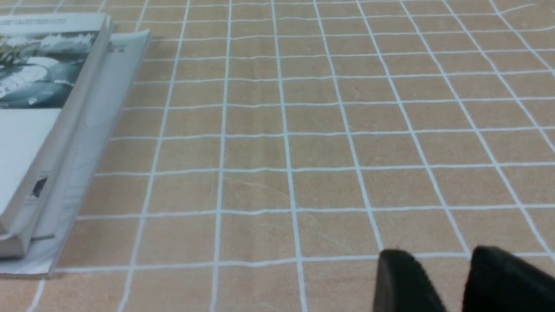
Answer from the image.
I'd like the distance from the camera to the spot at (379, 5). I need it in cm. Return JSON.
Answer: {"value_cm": 57.5}
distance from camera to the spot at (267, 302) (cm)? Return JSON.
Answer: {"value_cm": 26.4}
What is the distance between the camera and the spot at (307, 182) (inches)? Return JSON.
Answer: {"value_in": 13.5}
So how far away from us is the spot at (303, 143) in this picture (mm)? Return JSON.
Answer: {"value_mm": 378}
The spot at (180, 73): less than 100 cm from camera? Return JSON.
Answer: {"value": true}
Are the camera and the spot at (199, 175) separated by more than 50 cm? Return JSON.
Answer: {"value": false}
